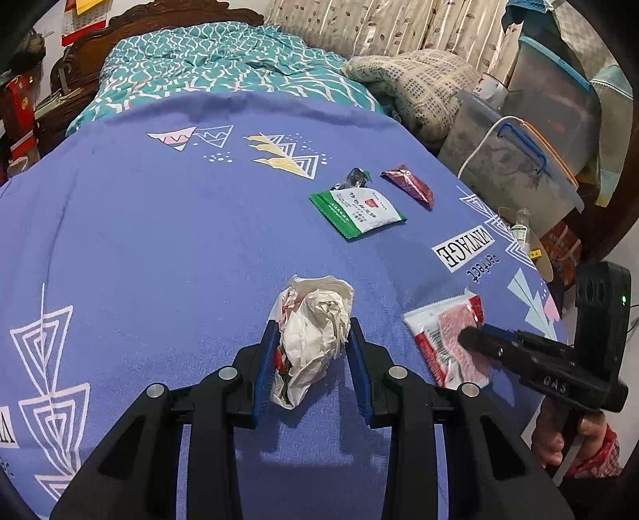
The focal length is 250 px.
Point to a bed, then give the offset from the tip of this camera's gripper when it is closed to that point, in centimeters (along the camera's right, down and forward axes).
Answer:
(224, 67), offset (-34.7, -81.5, 53.6)

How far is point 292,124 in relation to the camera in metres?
0.387

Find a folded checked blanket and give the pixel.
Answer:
(419, 83)

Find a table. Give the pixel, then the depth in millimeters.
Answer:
(139,239), 168 millimeters

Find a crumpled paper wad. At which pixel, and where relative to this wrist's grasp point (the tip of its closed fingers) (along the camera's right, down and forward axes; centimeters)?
(315, 332), offset (0.1, -0.5, -1.8)

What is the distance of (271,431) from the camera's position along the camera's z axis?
0.118m

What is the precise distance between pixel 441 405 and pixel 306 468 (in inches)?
3.77

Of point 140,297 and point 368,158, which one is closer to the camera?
point 140,297

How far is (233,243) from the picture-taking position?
0.190 metres

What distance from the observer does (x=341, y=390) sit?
143 mm

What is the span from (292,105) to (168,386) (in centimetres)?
49.2

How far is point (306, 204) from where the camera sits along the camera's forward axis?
0.241 m

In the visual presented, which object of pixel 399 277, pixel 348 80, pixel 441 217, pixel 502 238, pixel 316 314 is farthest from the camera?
pixel 348 80

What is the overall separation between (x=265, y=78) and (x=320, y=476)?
0.960 m

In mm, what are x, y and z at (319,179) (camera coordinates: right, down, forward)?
(7, -106, 279)

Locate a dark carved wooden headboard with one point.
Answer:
[132, 15]

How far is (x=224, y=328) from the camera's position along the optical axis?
14.8 cm

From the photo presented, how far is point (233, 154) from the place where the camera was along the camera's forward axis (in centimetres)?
27.7

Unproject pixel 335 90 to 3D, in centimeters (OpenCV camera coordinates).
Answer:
(6.4, -50.9, 56.6)

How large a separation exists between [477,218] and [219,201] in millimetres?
387

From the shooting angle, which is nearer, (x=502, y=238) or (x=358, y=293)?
(x=358, y=293)

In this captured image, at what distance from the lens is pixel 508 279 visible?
26.6cm
